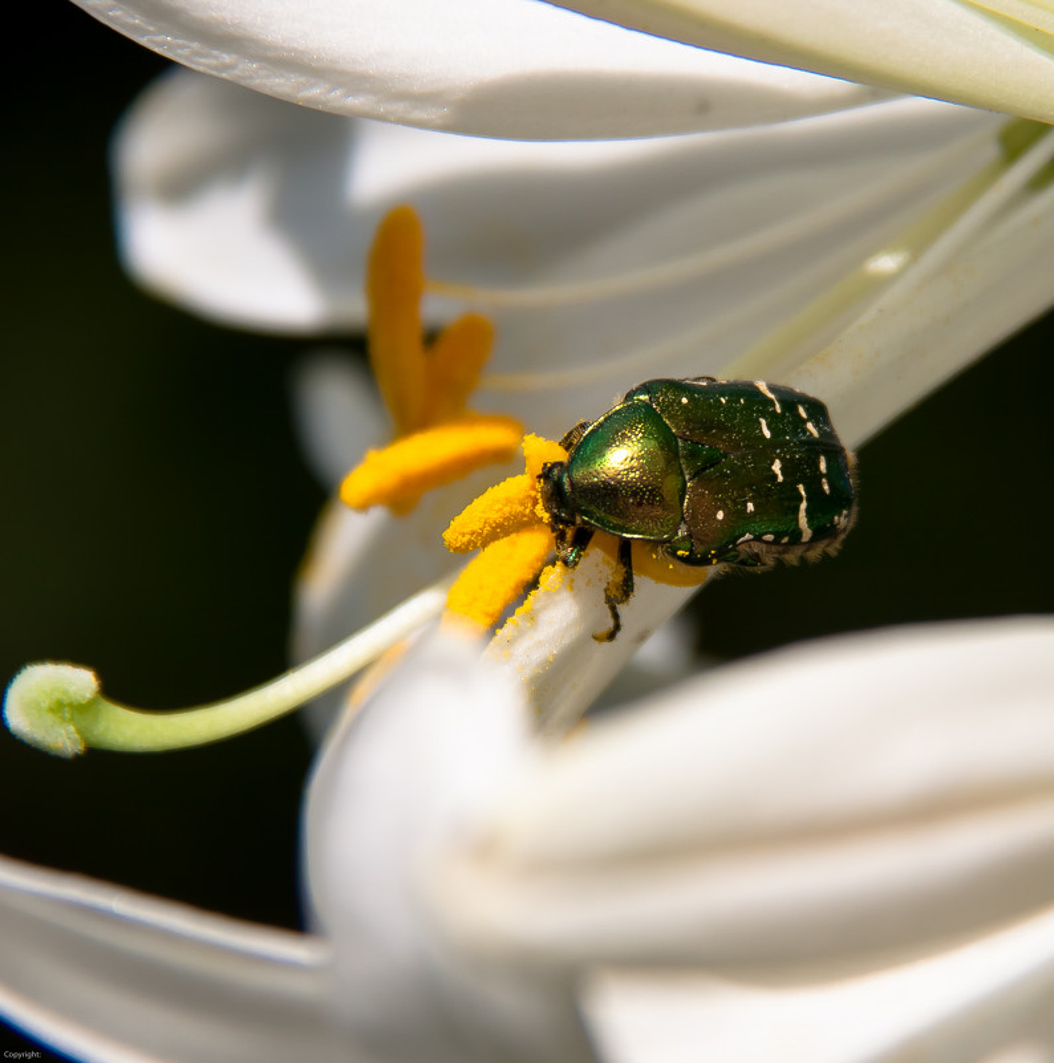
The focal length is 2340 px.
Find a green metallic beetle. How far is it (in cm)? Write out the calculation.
Pixel: (702, 478)
Endpoints: (540, 494), (851, 465)
Apparent size = √((851 - 540)² + (494 - 465)²) = 312 px
Real size ≈ 1.9 cm
Distance from the camera = focal length × real size / apparent size = 2340 × 1.9 / 312 = 14.2 cm
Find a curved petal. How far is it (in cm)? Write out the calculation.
Pixel: (521, 220)
Endpoints: (122, 214), (985, 154)
Apparent size = √((985 - 122)² + (214 - 154)²) = 865 px
Real size ≈ 6.0 cm
Distance from the camera = focal length × real size / apparent size = 2340 × 6.0 / 865 = 16.2 cm
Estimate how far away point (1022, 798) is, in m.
0.103
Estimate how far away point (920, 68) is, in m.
0.119
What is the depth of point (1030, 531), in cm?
22.9
